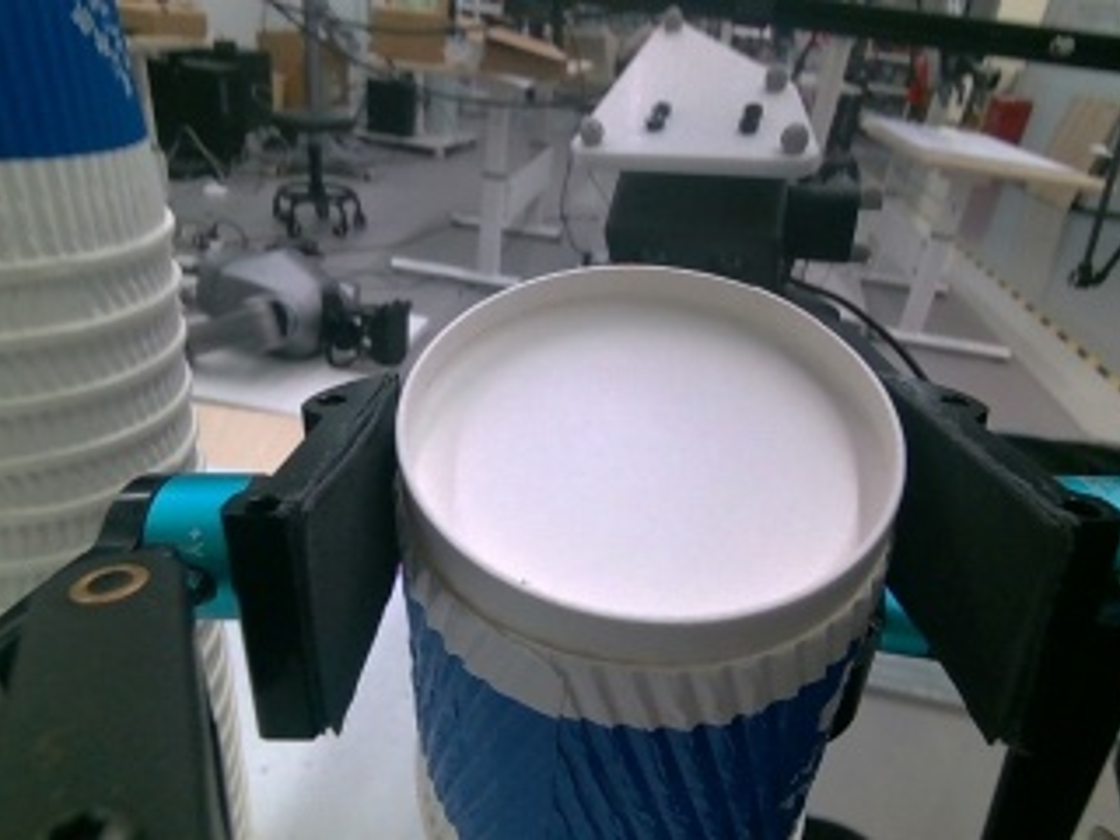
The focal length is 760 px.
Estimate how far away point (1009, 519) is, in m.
0.08
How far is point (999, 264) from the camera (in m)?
3.44
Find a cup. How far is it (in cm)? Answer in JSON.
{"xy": [652, 432], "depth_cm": 9.2}
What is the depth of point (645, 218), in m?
0.18
